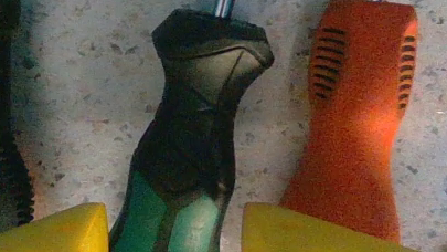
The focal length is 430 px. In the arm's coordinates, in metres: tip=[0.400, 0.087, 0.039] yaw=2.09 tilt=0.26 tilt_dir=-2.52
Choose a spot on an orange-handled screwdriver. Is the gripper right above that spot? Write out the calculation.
Orange-handled screwdriver: pixel (354, 115)
Spot straight below the gripper: (174, 224)
Offset right in the image ≈ 0.038 m
Offset up in the image ≈ 0.023 m
Image right, in the arm's axes = (cos(yaw), sin(yaw)) = (cos(2.09), sin(2.09)) = (-0.496, 0.868)
Image up, in the arm's axes = (-sin(yaw), cos(yaw)) = (-0.868, -0.496)
Move = offset right × image right + offset up × image up = 0.038 × (-0.496, 0.868) + 0.023 × (-0.868, -0.496) = (-0.039, 0.022) m
Goal = tip + move = (0.400, 0.087) + (-0.039, 0.022) = (0.361, 0.109) m
Length of the move = √((-0.039)² + 0.022²) = 0.045 m
Lined up (within 0.02 m)? 0.045 ≥ 0.02, so no
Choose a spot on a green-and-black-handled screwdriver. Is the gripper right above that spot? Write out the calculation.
Green-and-black-handled screwdriver: pixel (188, 159)
Spot straight below the gripper: (174, 224)
Offset right in the image ≈ 0.003 m
Offset up in the image ≈ 0.013 m
Image right, in the arm's axes = (cos(yaw), sin(yaw)) = (cos(2.09), sin(2.09)) = (-0.496, 0.868)
Image up, in the arm's axes = (-sin(yaw), cos(yaw)) = (-0.868, -0.496)
Move = offset right × image right + offset up × image up = 0.003 × (-0.496, 0.868) + 0.013 × (-0.868, -0.496) = (-0.013, -0.004) m
Goal = tip + move = (0.400, 0.087) + (-0.013, -0.004) = (0.387, 0.083) m
Length of the move = √((-0.013)² + (-0.004)²) = 0.014 m
Lined up (within 0.02 m)? 0.014 < 0.02, so yes
